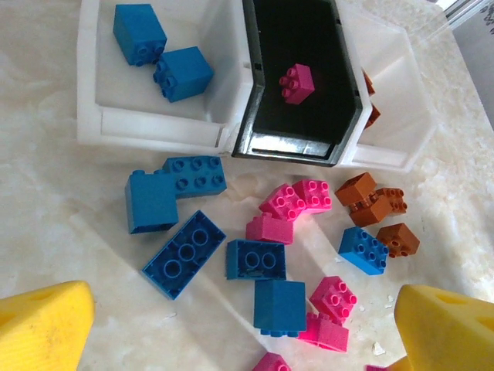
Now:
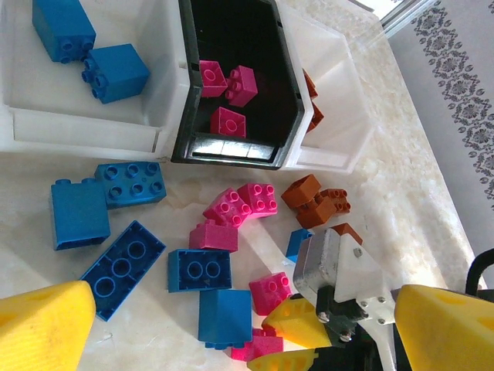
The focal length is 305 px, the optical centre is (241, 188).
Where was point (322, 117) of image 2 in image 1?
[378, 114]
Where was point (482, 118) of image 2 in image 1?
out of view
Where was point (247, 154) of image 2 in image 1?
[303, 151]
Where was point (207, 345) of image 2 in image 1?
[262, 332]
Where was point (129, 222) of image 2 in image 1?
[193, 212]
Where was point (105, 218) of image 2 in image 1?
[173, 206]
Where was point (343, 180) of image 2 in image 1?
[400, 179]
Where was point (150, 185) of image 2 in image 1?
[212, 178]
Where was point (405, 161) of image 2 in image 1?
[469, 161]
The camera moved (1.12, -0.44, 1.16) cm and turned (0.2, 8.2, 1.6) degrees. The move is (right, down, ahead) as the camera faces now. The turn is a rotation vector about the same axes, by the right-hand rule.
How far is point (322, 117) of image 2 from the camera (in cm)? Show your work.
Match in image 1: (378, 114)
Lens distortion: small
Without the rotation = (378, 114) rotated by (-0.2, -8.2, -1.6) degrees = (326, 116)
Parallax in x = 326 - 322 = 4 px, too small to triangulate
Depth: about 40.1 cm
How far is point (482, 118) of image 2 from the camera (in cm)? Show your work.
Match in image 1: out of view, so can't triangulate
Depth: about 63.3 cm
